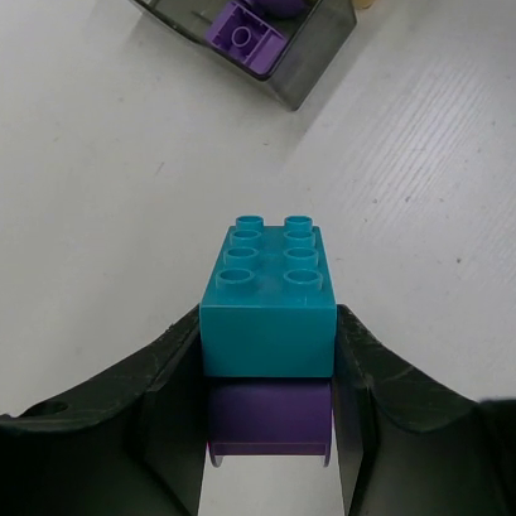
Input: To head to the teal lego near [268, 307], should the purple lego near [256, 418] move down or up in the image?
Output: up
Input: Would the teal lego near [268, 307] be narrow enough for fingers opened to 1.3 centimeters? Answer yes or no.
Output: No
